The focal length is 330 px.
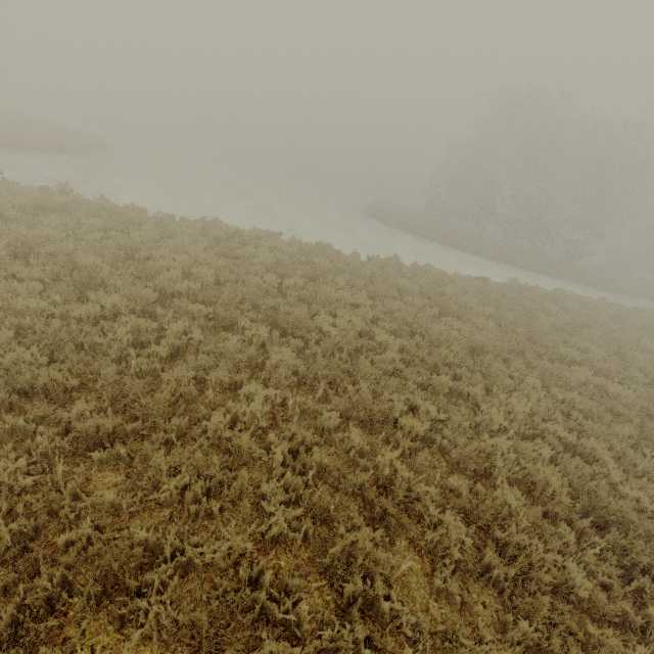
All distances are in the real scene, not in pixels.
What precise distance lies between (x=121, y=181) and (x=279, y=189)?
866 inches

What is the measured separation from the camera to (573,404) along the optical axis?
809 centimetres

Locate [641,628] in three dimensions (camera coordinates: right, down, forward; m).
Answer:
(3.79, 3.64, 3.94)

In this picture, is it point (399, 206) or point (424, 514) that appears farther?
point (399, 206)

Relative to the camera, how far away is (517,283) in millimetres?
19906

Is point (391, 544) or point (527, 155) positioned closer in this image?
point (391, 544)

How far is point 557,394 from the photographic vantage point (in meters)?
8.16

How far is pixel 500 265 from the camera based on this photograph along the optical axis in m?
29.0

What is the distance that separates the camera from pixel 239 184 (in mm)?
33812

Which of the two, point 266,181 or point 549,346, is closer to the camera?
point 549,346

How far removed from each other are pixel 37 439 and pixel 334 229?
2319cm

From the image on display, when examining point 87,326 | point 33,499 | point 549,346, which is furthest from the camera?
point 549,346

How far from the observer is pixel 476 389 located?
289 inches

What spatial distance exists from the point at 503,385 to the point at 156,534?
7.84m

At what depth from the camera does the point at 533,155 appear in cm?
3288

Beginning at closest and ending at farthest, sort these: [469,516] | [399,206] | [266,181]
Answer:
[469,516] → [266,181] → [399,206]

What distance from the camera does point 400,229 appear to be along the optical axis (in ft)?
108

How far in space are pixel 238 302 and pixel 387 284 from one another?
620 centimetres

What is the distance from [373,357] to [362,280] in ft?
18.0

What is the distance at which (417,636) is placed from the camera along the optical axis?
10.5ft
